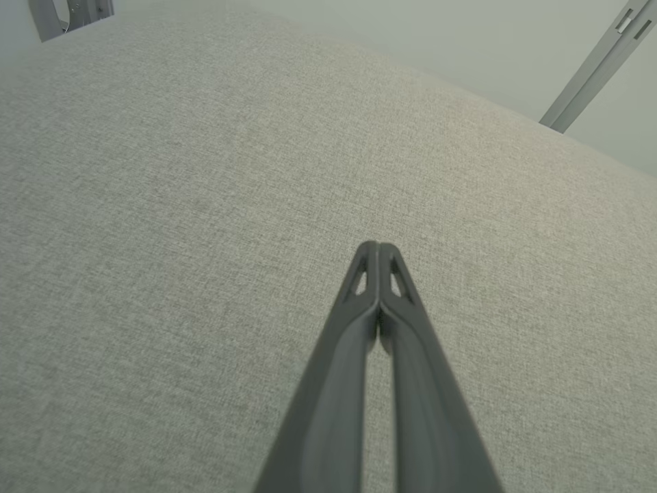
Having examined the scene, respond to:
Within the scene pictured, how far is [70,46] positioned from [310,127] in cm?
18.3

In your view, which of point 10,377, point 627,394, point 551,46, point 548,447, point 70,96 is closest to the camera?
point 10,377

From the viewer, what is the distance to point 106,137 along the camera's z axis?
20.3 centimetres

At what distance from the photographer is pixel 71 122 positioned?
204mm

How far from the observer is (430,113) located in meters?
0.308

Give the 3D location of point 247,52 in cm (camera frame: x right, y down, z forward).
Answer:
(-7.2, -17.2, 29.8)

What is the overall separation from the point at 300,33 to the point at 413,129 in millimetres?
176

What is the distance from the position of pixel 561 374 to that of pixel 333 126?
0.731ft

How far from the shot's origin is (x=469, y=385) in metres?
0.162

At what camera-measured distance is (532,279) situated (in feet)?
0.681

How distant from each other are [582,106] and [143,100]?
0.788 meters

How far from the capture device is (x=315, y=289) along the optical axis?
17.5 centimetres

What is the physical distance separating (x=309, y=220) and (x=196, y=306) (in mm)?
75

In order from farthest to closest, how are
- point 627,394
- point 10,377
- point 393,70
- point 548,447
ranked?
point 393,70
point 627,394
point 548,447
point 10,377

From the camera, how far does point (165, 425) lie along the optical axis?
136mm

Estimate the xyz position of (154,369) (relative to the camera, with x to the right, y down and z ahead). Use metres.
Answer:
(-0.071, 0.050, 0.144)

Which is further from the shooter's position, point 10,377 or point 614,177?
point 614,177

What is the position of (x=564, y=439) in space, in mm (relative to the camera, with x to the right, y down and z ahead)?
(119, 99, 156)

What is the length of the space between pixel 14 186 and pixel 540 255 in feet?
1.017

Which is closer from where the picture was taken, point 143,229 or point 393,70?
point 143,229

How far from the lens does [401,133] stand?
271 mm

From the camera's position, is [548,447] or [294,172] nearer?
[548,447]

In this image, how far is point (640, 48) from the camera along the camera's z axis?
532 mm
